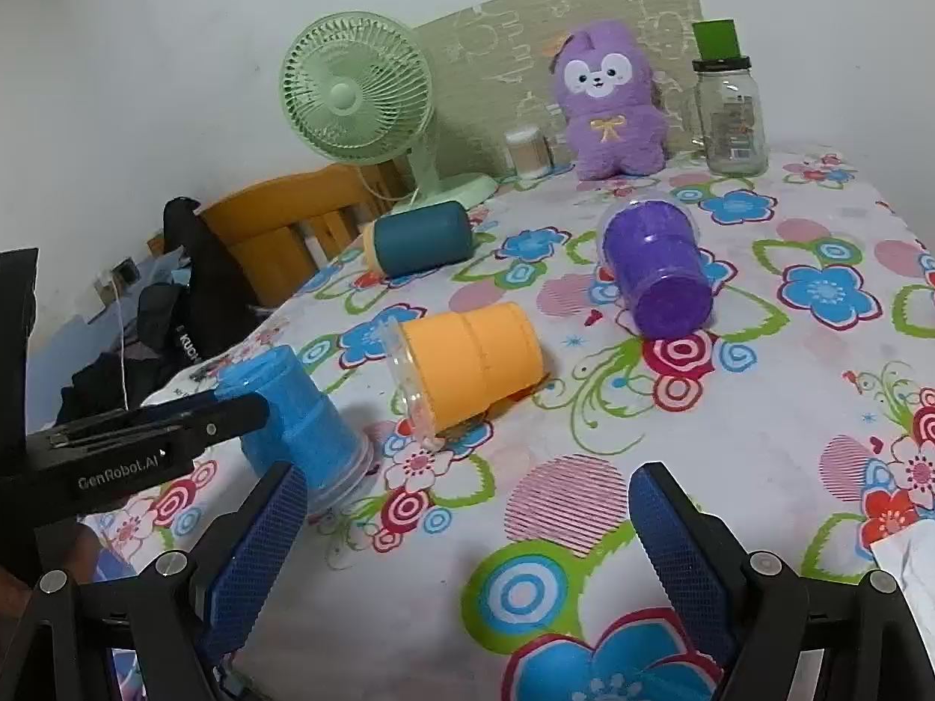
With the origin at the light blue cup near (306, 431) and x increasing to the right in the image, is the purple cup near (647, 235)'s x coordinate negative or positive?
positive
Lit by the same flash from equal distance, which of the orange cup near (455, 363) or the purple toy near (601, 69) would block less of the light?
the orange cup
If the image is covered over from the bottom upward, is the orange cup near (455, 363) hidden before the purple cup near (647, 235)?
yes
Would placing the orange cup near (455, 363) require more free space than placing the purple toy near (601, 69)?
no
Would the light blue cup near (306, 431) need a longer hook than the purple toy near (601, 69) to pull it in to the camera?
no
